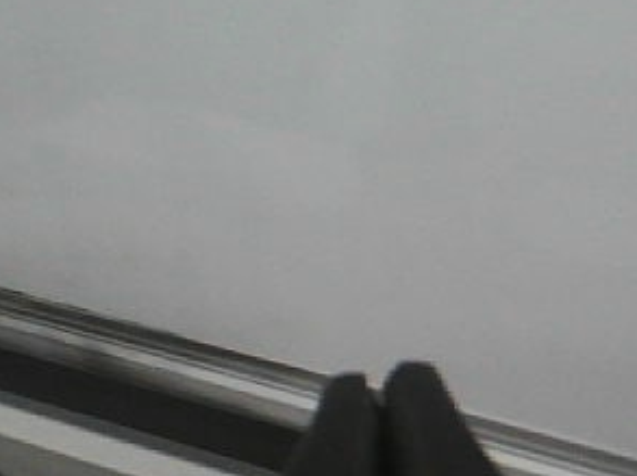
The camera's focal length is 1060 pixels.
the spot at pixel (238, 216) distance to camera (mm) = 304
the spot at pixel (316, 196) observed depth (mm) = 288
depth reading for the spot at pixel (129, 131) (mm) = 310
